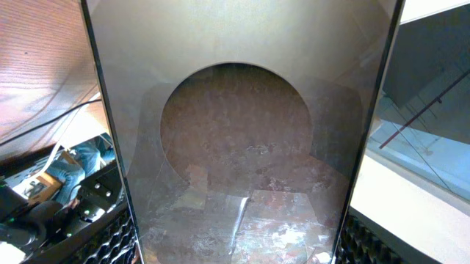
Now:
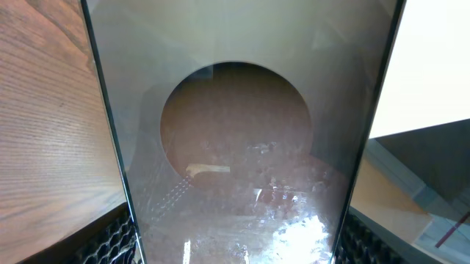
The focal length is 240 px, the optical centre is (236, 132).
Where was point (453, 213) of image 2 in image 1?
[399, 119]
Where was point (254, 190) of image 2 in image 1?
moved
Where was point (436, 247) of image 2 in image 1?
[380, 148]
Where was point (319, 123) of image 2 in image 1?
moved
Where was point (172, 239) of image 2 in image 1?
moved
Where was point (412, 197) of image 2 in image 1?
hidden
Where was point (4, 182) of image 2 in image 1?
out of view
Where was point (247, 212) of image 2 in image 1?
moved
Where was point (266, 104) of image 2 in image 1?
moved
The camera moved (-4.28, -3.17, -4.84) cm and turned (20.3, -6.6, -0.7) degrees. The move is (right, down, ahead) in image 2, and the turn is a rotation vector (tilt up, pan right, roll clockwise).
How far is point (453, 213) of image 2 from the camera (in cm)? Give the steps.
Same point in image 1: (399, 119)
Lens distortion: small
Without the rotation = (399, 119) rotated by (-20.3, 6.6, 0.7) degrees = (452, 212)
Shift in x = 452 - 453 = -1 px, too small to triangulate
Depth by eye ≈ 89.7 cm
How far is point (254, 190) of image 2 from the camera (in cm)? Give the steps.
Same point in image 1: it moved, so can't triangulate
Depth by eye ≈ 7.9 cm
